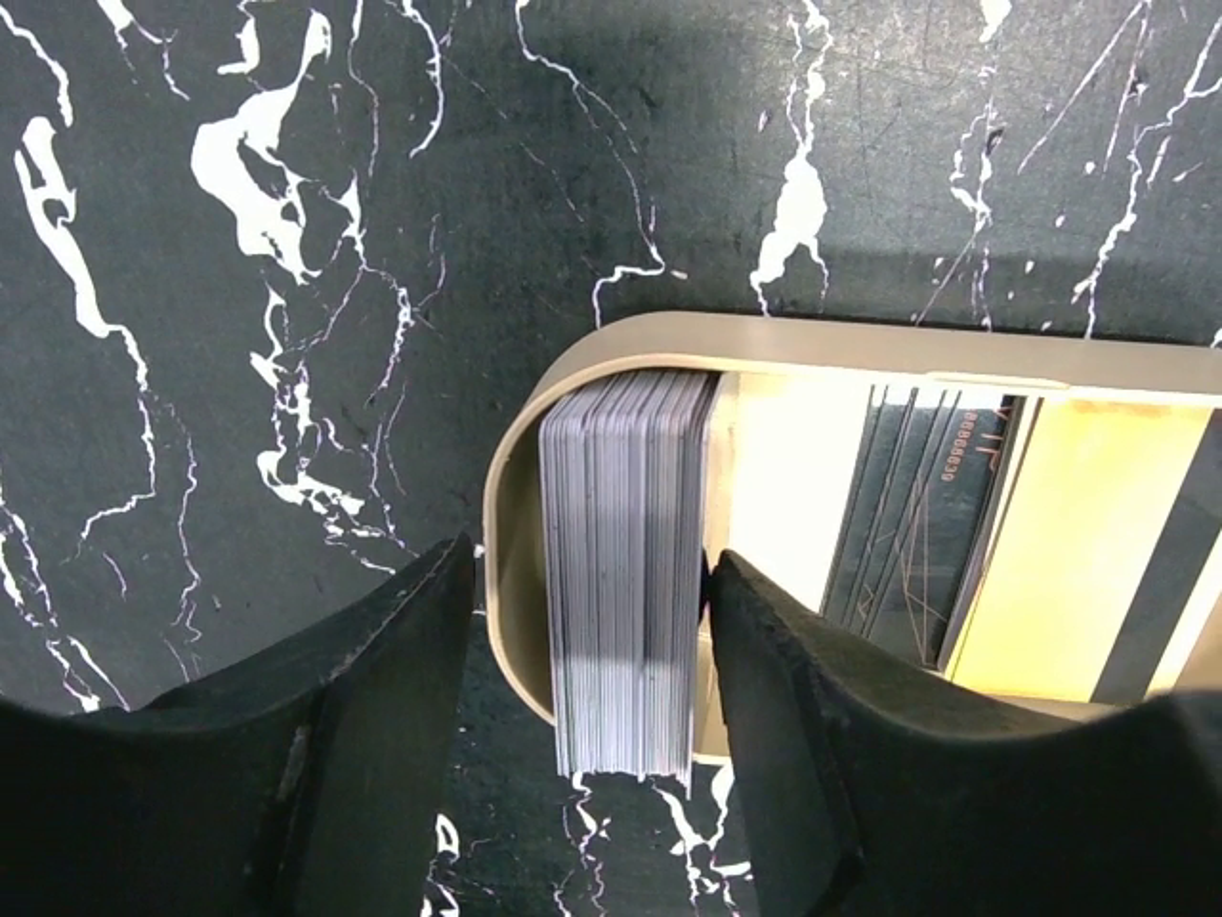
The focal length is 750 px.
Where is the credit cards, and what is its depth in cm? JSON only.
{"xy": [623, 564], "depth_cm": 13.4}
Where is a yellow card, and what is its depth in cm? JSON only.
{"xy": [1070, 554], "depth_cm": 18.0}
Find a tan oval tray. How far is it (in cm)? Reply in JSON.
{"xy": [512, 574], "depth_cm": 15.8}
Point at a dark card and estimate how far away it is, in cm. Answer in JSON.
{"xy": [917, 516], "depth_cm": 18.7}
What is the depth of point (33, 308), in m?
0.19
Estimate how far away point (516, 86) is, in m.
0.16
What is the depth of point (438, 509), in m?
0.21
